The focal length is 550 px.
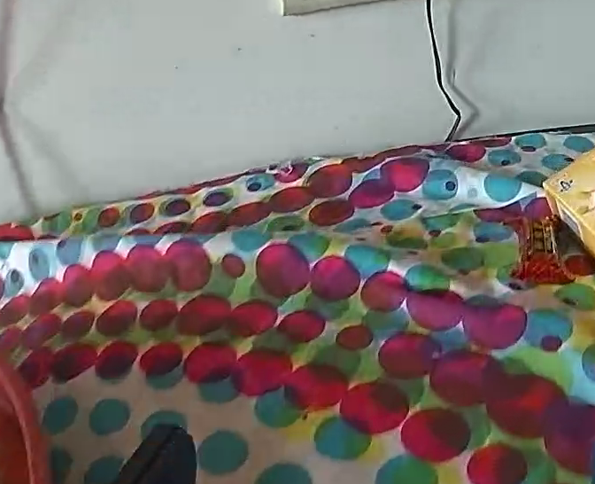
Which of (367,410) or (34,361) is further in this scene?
(34,361)

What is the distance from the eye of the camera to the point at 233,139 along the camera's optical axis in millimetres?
419

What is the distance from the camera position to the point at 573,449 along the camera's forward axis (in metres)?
0.18

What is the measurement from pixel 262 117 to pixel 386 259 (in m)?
0.18

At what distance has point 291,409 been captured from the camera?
0.776 ft

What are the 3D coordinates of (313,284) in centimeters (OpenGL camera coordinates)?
(0.9, -2.3, -29.8)

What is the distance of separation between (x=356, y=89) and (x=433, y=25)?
0.244 feet

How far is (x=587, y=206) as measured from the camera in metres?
0.25

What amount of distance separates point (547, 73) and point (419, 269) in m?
0.22

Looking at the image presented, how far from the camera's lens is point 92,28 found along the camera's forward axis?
369mm

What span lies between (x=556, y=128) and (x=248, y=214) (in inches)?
9.93

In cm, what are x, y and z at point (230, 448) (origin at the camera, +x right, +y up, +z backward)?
(-3.2, -8.9, -22.7)

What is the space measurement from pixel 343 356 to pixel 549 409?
0.10 meters

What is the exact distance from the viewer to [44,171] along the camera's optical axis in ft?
1.43

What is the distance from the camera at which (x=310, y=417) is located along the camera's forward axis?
230 millimetres

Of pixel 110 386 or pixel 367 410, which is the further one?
pixel 110 386

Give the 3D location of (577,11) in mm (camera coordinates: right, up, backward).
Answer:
(204, 180, -347)

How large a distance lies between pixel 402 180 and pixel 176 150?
0.18 meters

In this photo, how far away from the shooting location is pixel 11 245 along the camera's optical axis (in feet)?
1.24

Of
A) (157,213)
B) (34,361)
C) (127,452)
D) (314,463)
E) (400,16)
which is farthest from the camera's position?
(157,213)

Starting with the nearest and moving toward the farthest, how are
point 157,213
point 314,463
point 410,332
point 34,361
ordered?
1. point 314,463
2. point 410,332
3. point 34,361
4. point 157,213

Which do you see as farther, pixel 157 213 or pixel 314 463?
pixel 157 213

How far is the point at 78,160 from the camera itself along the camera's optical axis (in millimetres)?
430
